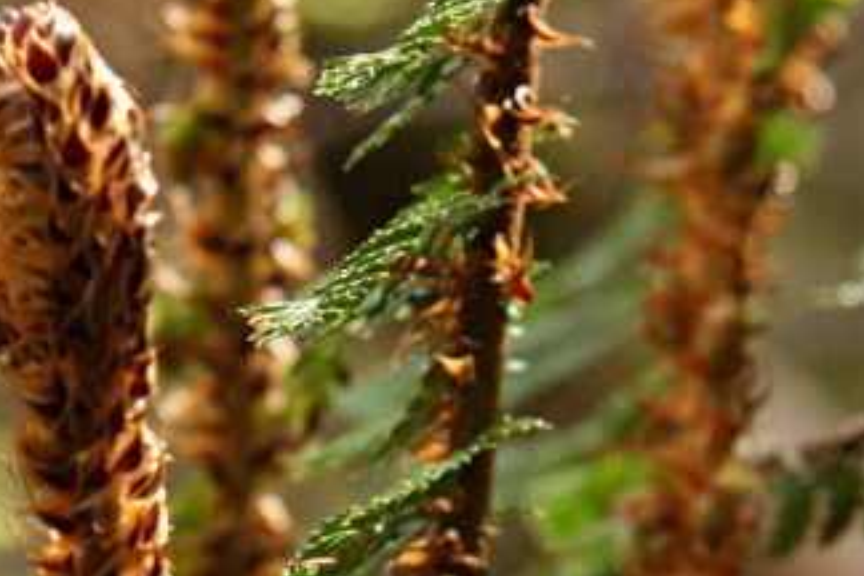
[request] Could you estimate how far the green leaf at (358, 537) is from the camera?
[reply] Its depth is about 573 mm.
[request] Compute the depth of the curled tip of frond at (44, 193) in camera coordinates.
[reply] 488 mm, roughly.
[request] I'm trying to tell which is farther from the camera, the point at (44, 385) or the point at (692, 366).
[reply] the point at (692, 366)
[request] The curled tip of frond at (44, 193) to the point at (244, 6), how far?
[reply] The distance is about 243 mm.
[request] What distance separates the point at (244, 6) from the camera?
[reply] Roughly 722 mm.
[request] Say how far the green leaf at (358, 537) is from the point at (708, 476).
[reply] Estimated: 217 mm.
